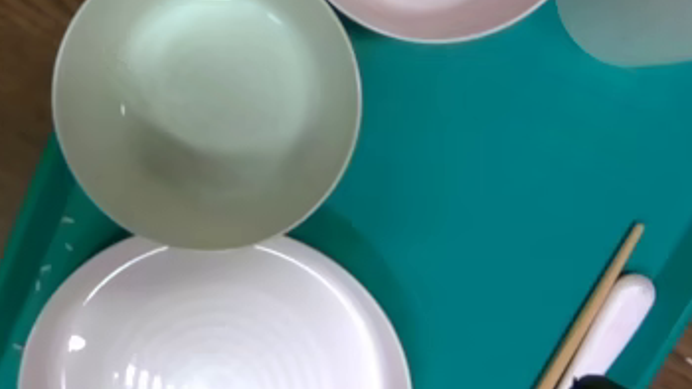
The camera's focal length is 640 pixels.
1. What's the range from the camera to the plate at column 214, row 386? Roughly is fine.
Its depth is about 32 cm.
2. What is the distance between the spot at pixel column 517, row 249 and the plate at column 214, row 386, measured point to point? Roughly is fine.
Approximately 16 cm.
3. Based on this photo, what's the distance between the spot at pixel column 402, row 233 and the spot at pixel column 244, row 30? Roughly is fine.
They're about 12 cm apart.
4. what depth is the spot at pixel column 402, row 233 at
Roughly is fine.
It's 31 cm away.
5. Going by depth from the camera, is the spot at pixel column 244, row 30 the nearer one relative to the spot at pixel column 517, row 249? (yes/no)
Yes.
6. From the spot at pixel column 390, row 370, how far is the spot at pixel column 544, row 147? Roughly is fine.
Roughly 13 cm.
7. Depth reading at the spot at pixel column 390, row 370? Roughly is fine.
The spot at pixel column 390, row 370 sits about 31 cm away.
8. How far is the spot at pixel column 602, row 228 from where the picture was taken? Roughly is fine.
It's roughly 32 cm from the lens.
